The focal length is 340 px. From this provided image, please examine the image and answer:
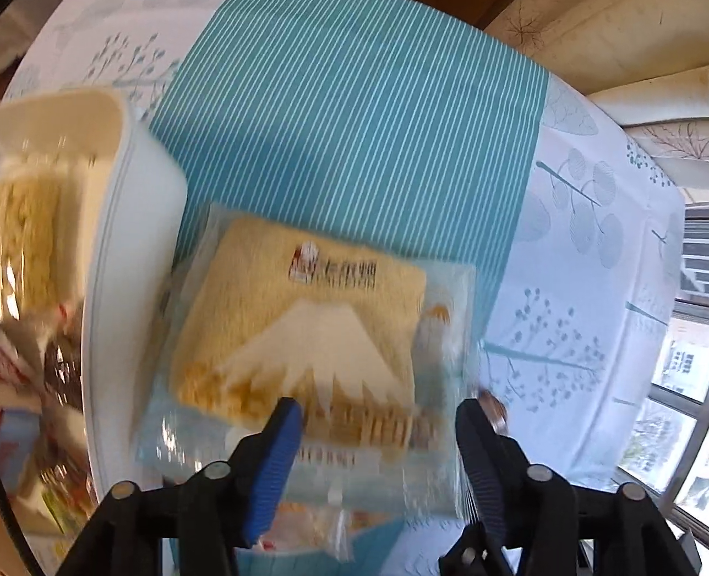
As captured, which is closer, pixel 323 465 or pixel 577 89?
pixel 323 465

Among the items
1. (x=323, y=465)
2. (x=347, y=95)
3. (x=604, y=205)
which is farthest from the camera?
(x=604, y=205)

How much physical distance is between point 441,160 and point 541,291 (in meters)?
0.109

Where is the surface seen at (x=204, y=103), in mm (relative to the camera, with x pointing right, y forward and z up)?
(-88, 164, 110)

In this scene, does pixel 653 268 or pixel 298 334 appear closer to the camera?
pixel 298 334

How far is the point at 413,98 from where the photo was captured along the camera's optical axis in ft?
0.598

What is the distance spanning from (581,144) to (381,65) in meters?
0.162

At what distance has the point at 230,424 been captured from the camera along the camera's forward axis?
0.122 meters

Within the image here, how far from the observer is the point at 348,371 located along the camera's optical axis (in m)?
0.132

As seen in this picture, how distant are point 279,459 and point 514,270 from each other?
0.179m

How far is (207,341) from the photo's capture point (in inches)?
5.12

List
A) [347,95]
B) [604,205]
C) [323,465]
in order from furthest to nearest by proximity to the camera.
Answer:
[604,205] → [347,95] → [323,465]

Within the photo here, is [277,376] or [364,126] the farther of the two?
[364,126]

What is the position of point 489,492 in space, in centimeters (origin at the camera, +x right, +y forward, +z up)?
(3.5, 7.1, -5.2)

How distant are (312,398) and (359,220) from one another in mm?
99

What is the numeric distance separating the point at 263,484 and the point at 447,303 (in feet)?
0.421

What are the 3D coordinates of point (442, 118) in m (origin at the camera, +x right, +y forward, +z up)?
(0.053, 0.186, 0.107)

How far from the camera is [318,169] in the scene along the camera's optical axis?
0.582 feet

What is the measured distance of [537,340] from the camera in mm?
207

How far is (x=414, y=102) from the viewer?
18.3 centimetres

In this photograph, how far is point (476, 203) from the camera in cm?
19.3

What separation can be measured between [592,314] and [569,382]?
0.056m

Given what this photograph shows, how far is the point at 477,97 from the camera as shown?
0.189 metres
